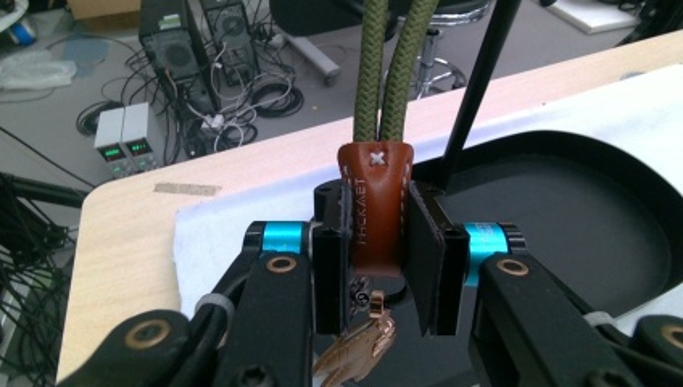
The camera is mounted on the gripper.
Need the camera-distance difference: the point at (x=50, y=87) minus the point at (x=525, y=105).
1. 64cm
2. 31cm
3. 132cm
3. 132cm
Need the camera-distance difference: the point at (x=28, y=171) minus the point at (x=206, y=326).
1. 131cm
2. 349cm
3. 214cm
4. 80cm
1. 131cm
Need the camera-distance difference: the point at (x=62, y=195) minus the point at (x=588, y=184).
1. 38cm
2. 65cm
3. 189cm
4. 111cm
2. 65cm
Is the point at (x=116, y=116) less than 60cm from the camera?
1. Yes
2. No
2. No
